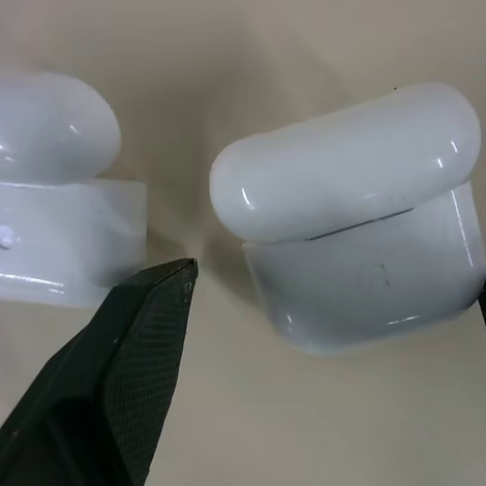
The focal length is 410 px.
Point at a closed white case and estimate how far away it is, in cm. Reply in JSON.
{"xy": [354, 218], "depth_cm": 8.1}
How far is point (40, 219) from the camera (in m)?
0.086
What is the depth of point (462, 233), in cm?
8.6
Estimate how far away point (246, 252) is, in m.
0.094
